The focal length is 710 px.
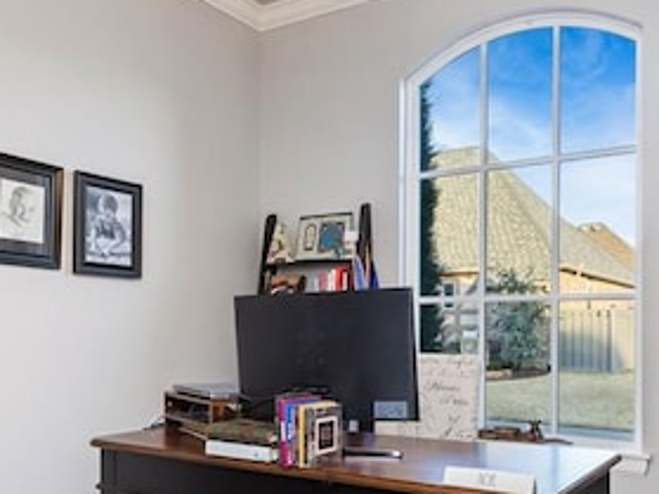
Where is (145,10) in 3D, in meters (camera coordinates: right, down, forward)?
(-0.95, -1.20, 3.80)

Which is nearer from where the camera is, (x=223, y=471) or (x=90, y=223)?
(x=223, y=471)

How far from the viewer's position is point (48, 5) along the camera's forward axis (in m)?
3.29

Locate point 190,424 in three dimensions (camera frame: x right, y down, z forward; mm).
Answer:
(-465, 593, 2314)

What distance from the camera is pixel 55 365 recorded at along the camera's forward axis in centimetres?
316

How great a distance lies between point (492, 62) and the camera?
391 cm

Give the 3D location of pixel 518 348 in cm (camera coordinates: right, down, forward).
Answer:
(97, 53, 366)

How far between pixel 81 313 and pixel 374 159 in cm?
180

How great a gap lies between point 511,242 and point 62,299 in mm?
2244

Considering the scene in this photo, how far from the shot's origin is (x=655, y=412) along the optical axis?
314 cm

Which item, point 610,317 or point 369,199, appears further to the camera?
point 369,199

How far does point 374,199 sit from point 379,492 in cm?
246

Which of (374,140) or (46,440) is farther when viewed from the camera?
(374,140)

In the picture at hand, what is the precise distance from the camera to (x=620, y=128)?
11.5ft

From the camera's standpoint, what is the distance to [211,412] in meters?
2.22

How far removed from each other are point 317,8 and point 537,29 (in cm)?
130

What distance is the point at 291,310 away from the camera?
7.07 feet

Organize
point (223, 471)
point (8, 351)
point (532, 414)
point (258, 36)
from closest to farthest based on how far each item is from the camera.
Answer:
point (223, 471), point (8, 351), point (532, 414), point (258, 36)

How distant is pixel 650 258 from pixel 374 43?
6.30 feet

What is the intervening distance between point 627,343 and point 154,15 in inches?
114

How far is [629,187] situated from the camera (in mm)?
3454

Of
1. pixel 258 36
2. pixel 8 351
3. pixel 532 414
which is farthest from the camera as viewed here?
pixel 258 36

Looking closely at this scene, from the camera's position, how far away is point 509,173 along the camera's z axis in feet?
12.5
